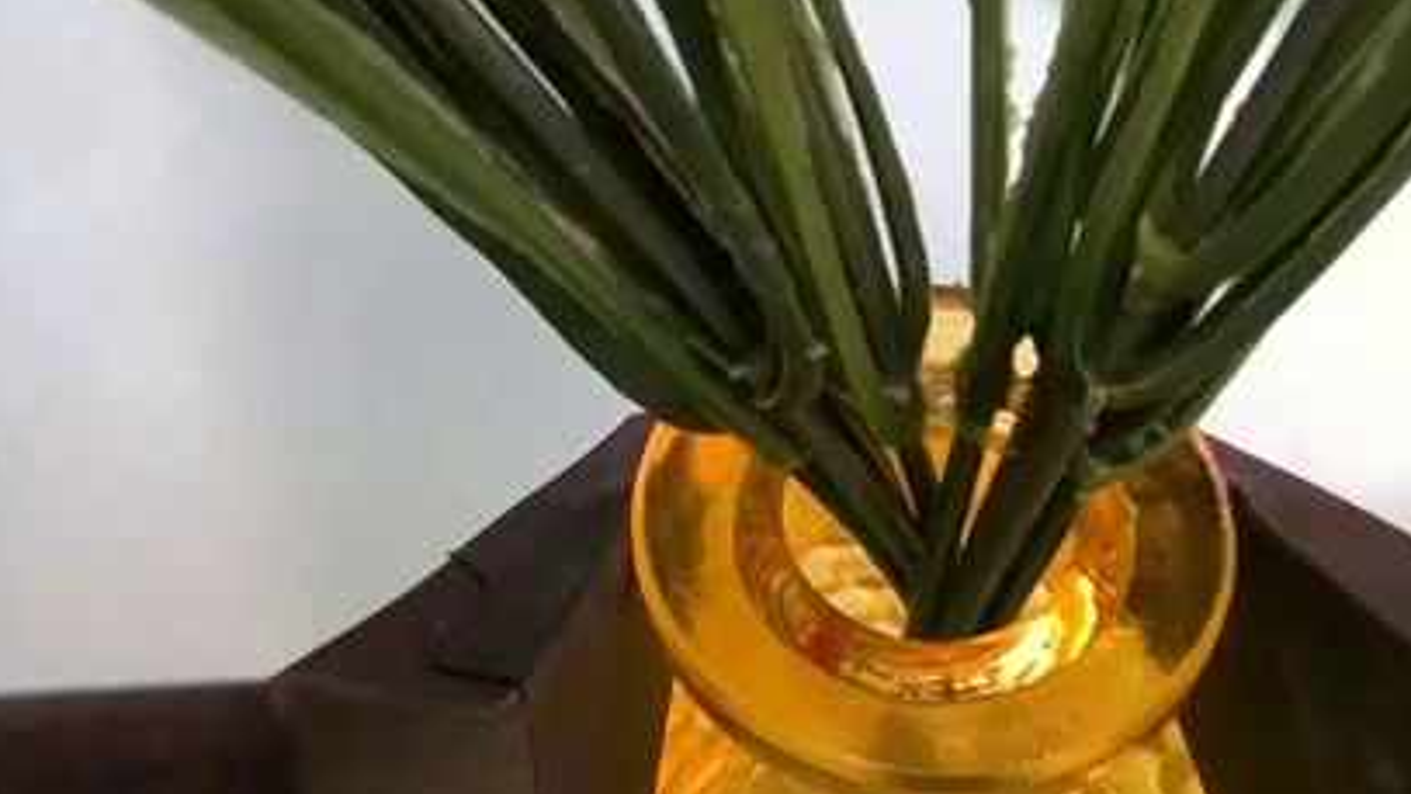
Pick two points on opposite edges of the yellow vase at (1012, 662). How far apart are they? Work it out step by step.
Physical size ~ 3.9 cm
Edge pixels: (674, 662), (1201, 662)
Size in the image = 1201 - 674 = 527 px
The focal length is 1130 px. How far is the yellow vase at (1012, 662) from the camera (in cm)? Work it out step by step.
Depth = focal length * physical size / size in the image = 1130 * 3.9 / 527 = 8.4 cm
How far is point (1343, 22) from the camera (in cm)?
6.0
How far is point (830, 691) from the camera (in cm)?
8.3
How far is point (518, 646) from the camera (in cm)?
6.3
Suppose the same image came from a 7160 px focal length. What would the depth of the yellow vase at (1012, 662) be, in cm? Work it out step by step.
Depth = focal length * physical size / size in the image = 7160 * 3.9 / 527 = 53.0 cm
